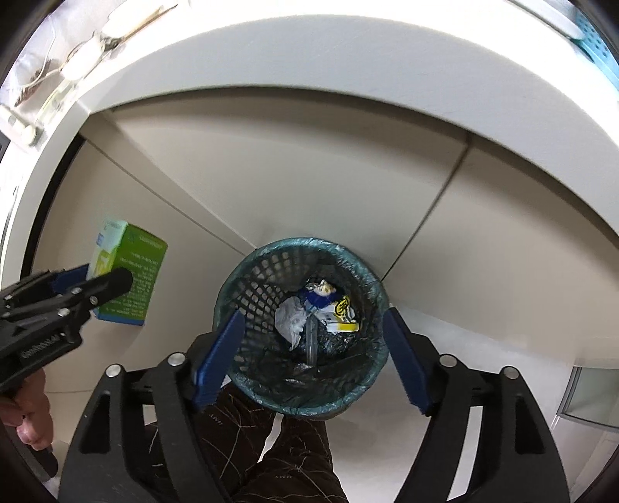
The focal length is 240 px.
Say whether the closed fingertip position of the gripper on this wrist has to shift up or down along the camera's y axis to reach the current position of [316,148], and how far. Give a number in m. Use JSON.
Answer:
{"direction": "up", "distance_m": 0.110}

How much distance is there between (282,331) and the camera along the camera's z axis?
520 millimetres

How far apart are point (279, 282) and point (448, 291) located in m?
0.319

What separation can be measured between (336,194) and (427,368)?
175mm

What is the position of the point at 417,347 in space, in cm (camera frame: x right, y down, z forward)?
(3.9, 3.7, 8.1)

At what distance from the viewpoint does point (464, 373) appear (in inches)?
2.42

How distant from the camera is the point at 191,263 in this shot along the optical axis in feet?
1.790

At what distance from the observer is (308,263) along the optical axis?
16.94 inches

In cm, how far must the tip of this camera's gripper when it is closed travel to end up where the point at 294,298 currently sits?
42.1

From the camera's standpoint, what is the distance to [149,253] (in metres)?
0.148

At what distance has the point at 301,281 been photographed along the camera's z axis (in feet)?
1.628

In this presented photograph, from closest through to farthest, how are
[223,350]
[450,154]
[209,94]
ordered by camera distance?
[223,350]
[450,154]
[209,94]

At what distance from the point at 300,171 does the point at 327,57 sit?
0.137 m

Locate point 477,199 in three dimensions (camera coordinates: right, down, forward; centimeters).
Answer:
(10.6, -3.4, 12.7)

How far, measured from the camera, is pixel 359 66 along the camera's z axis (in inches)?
2.58

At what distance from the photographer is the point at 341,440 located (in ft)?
2.287

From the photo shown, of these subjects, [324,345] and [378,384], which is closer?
[324,345]

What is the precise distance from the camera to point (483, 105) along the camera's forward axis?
5.4cm

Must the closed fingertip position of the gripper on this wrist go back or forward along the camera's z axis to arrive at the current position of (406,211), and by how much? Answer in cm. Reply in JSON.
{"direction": "forward", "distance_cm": 6.0}

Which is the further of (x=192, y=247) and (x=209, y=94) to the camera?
(x=192, y=247)

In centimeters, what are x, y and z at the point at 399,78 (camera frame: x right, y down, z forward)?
(2.9, -6.0, 6.3)

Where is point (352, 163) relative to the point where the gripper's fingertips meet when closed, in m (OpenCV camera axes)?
(0.025, -0.099, 0.031)

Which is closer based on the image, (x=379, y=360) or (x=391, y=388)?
(x=379, y=360)

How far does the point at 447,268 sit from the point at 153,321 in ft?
1.995

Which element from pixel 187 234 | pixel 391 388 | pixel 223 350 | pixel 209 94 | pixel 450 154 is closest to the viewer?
pixel 223 350

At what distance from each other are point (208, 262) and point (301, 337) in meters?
0.324

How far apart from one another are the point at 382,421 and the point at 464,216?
2.832 feet
